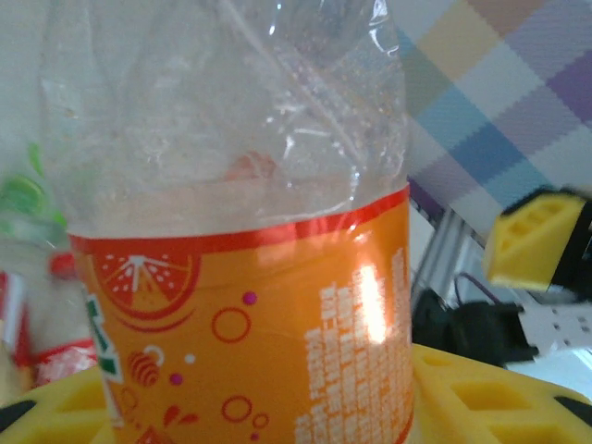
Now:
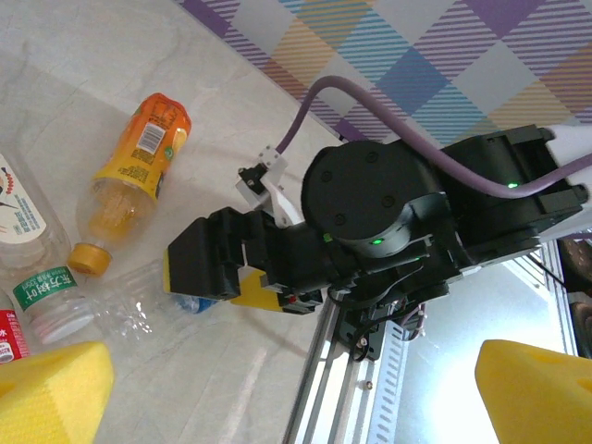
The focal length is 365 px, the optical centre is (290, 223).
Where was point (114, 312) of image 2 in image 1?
hidden
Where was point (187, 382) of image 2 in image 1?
hidden
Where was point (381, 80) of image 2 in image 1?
[455, 148]
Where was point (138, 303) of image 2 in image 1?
hidden
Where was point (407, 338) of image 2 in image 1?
hidden
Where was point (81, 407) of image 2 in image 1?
on the gripper
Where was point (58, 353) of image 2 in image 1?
on the gripper
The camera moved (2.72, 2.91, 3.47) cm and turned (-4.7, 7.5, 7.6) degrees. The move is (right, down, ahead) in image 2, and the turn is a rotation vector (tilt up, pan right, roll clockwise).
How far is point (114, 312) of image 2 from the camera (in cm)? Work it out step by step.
Match in image 1: hidden, so can't triangulate
Depth ≈ 33.4 cm
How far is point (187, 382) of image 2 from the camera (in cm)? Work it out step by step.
Match in image 1: hidden, so can't triangulate
Depth ≈ 34.1 cm
